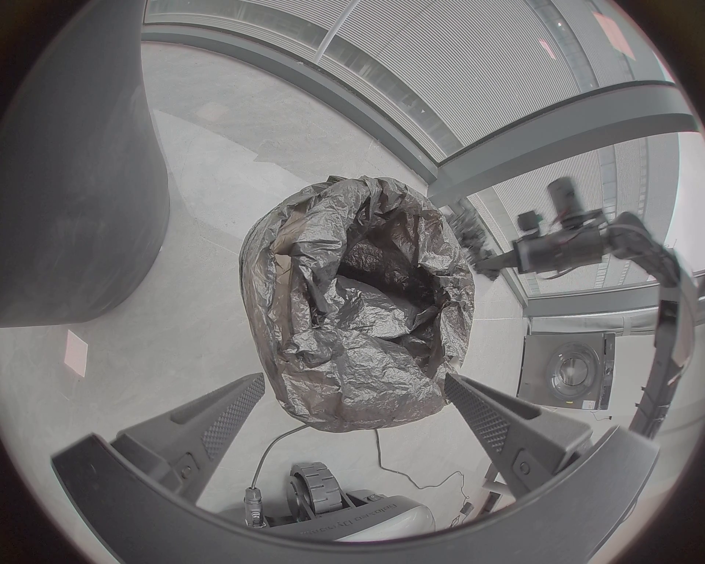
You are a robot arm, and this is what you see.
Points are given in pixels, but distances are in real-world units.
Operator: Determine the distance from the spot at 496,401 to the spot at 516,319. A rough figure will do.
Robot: About 1.70 meters
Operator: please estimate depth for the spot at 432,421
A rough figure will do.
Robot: About 0.53 meters
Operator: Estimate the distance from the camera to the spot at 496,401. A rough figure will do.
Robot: About 0.06 meters
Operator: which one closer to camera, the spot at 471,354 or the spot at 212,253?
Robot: The spot at 212,253
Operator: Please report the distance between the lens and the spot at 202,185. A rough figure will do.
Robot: About 0.26 meters
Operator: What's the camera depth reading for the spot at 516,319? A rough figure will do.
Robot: About 1.20 meters
